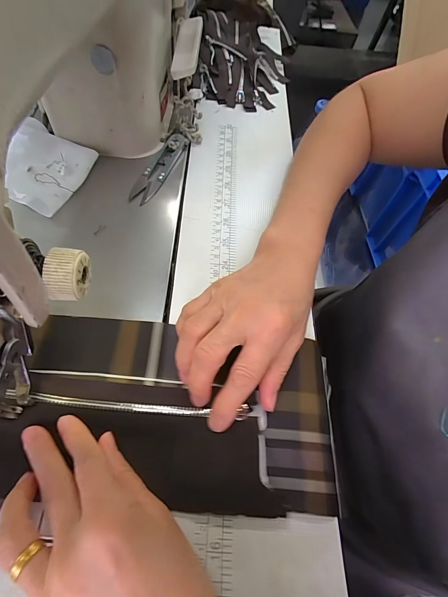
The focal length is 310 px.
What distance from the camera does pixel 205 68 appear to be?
40.9cm

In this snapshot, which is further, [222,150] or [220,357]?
[222,150]

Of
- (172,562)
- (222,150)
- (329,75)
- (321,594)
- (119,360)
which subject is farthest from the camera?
(329,75)

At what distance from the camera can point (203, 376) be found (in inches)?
7.63

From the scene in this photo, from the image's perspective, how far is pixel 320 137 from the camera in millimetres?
295

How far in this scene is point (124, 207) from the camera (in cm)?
29.3

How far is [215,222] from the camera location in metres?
0.30

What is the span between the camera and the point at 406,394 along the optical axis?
0.20 m

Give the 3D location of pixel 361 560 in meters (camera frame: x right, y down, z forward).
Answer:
(0.135, 0.260, 0.317)

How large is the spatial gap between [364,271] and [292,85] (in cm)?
95.3

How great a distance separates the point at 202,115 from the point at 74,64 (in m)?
0.14

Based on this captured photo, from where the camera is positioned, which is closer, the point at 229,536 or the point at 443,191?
the point at 229,536

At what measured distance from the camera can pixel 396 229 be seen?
23.36 inches

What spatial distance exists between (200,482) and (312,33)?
107.20 inches

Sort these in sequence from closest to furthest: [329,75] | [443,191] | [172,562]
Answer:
[172,562] < [443,191] < [329,75]

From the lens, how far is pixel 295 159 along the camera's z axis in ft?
0.98

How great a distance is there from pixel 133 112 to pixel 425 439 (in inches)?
13.77

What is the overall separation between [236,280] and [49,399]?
0.496ft

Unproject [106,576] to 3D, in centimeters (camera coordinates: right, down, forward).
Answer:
(-4.9, 11.6, 12.7)

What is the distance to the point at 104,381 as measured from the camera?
0.694 feet

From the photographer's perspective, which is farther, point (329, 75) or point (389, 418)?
point (329, 75)

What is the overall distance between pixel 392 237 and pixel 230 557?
0.59 meters

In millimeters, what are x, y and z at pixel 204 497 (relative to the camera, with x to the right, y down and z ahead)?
(-12, 121, 188)
